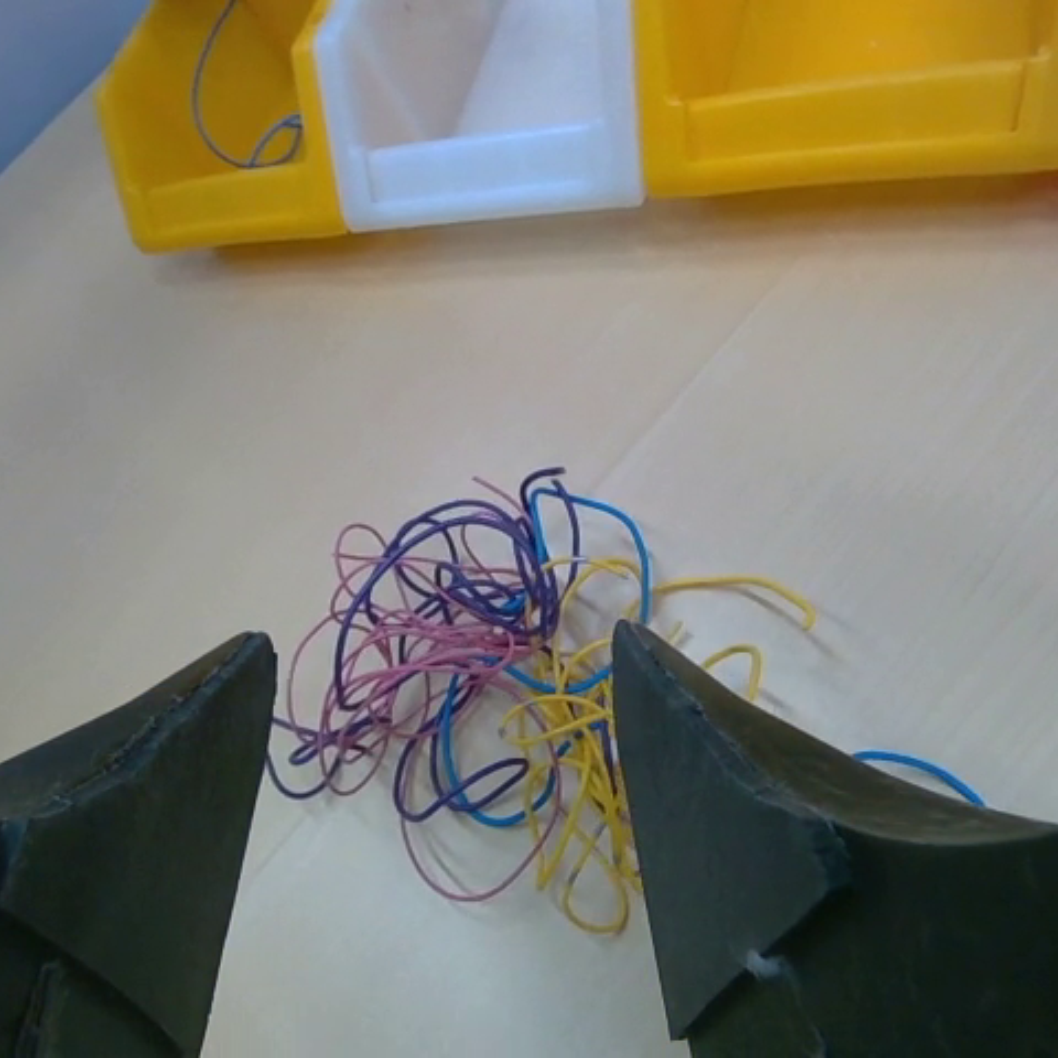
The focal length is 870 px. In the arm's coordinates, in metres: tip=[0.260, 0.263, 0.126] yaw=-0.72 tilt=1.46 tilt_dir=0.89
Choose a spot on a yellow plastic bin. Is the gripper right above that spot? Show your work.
Yellow plastic bin: at (763, 93)
Spot straight below the gripper: (595, 795)
Gap right in the image ≈ 0.084 m
Gap up in the image ≈ 0.184 m
Image right, in the arm's axes = (cos(yaw), sin(yaw)) = (cos(-0.72), sin(-0.72)) = (0.752, -0.659)
Image up, in the arm's axes = (-sin(yaw), cos(yaw)) = (0.659, 0.752)
Move = gap right × image right + gap up × image up = 0.084 × (0.752, -0.659) + 0.184 × (0.659, 0.752) = (0.184, 0.083) m
Goal = tip + move = (0.260, 0.263) + (0.184, 0.083) = (0.444, 0.346) m
Distance to move = √(0.184² + 0.083²) = 0.202 m
Lined up (within 0.02 m)? 0.202 ≥ 0.02, so no
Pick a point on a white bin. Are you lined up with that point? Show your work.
White bin: at (470, 109)
Spot straight below the gripper: (595, 795)
Gap right in the image ≈ -0.025 m
Gap up in the image ≈ 0.301 m
Image right, in the arm's axes = (cos(yaw), sin(yaw)) = (cos(-0.72), sin(-0.72)) = (0.752, -0.659)
Image up, in the arm's axes = (-sin(yaw), cos(yaw)) = (0.659, 0.752)
Move = gap right × image right + gap up × image up = -0.025 × (0.752, -0.659) + 0.301 × (0.659, 0.752) = (0.180, 0.243) m
Goal = tip + move = (0.260, 0.263) + (0.180, 0.243) = (0.440, 0.506) m
Distance to move = √(0.180² + 0.243²) = 0.302 m
Lined up (within 0.02 m)? 0.302 ≥ 0.02, so no
